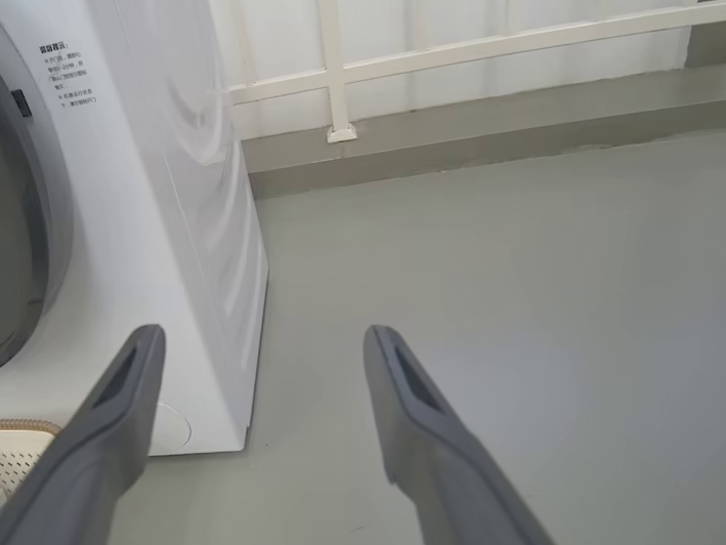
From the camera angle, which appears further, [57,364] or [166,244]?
[57,364]

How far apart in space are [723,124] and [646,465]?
0.87 meters

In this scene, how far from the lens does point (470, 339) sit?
751mm

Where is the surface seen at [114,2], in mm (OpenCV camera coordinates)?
(-184, -205, 344)

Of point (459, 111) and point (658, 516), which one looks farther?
point (459, 111)

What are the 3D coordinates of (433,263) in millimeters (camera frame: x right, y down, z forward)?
(115, -14, 905)

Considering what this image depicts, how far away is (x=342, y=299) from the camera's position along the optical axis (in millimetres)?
845

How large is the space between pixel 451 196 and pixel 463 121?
24.2 centimetres

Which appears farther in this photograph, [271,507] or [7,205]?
[271,507]

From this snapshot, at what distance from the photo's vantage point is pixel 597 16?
117.1 cm

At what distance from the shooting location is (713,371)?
67.1 centimetres

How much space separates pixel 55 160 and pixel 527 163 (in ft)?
3.28

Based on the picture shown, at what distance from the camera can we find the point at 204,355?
1.629 feet

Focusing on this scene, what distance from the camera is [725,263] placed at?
0.83 meters

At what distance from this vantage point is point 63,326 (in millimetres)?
461

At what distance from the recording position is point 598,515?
0.54m

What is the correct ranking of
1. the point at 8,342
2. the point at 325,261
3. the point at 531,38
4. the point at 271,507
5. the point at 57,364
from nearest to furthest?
the point at 8,342, the point at 57,364, the point at 271,507, the point at 325,261, the point at 531,38

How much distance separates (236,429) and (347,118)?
32.74 inches

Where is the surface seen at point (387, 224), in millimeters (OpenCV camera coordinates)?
(45, -93, 1024)

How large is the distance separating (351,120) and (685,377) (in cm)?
89.3

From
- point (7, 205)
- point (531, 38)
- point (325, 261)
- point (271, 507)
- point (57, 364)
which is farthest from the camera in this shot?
point (531, 38)

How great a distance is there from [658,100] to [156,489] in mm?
1209

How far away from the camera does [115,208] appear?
1.289 ft
